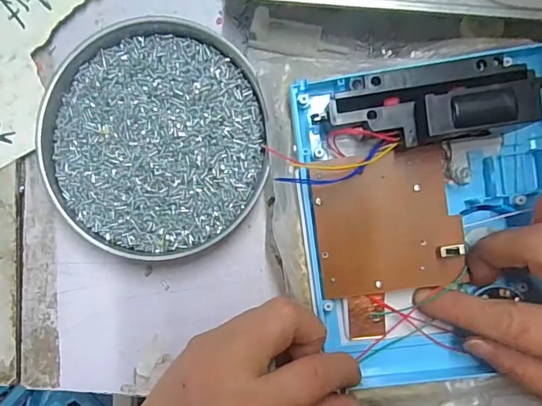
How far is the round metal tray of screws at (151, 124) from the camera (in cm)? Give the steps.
Edges: (151, 16), (151, 263)
Actual span ≈ 14.9 cm
Apparent span = 263 - 16 = 247 px
Focal length ≈ 470 px
Distance from the camera = focal length * actual span / apparent span = 470 * 14.9 / 247 = 28.4 cm
